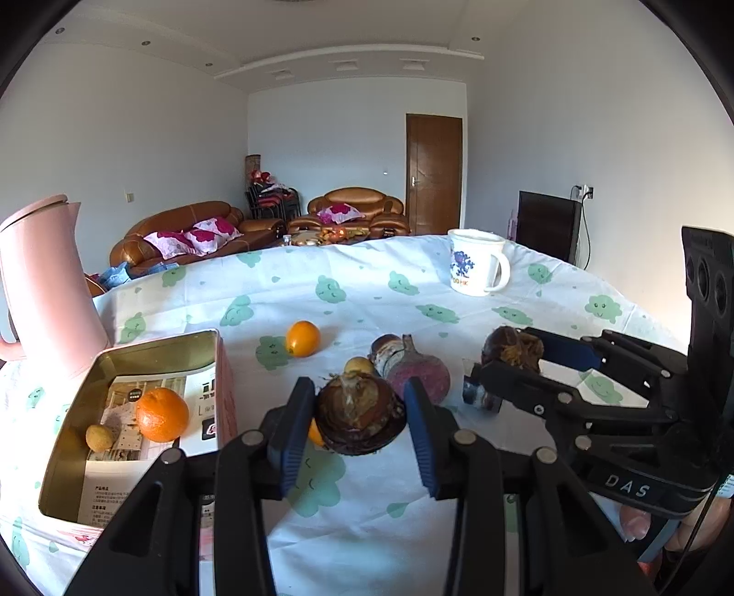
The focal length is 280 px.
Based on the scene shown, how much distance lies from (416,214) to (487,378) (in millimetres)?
4380

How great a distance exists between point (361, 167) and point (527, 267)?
405.2 centimetres

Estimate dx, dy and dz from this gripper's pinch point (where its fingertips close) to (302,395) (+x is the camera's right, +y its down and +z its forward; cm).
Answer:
(-2.2, -0.4, -2.8)

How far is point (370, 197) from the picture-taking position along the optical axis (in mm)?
3702

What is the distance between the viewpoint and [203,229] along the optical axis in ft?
8.274

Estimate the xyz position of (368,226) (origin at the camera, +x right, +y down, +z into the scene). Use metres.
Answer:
(0.106, -1.064, 3.301)

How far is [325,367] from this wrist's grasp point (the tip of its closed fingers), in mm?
147

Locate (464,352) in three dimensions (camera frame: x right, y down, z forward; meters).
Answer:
(0.114, 0.042, 0.289)

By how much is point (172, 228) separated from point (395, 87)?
3.722m

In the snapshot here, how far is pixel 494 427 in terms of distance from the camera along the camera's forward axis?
0.193 m

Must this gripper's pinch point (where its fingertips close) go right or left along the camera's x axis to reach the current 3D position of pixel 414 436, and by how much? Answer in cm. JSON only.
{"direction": "right", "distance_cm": 2.1}

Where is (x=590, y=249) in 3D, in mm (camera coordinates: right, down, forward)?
(1259, -352, 1111)

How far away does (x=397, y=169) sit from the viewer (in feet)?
12.621

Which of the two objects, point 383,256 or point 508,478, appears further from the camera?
point 383,256

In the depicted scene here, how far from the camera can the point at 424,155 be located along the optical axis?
372.5cm

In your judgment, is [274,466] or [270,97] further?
[270,97]

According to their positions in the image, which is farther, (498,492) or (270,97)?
(270,97)

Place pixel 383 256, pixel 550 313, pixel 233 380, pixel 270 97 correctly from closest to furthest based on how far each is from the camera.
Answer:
pixel 233 380 → pixel 550 313 → pixel 383 256 → pixel 270 97

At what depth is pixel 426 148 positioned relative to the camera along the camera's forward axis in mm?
3676

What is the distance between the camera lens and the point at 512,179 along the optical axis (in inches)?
93.18

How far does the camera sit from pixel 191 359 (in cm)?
24.8

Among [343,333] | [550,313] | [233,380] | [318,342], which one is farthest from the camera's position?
[550,313]

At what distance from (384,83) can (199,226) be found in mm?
3439

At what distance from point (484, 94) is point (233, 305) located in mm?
3962

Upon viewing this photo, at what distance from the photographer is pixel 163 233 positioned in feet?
6.469

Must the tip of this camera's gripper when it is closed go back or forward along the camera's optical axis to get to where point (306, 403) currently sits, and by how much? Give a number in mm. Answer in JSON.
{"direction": "back", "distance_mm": 30}

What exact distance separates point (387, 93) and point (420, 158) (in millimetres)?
1224
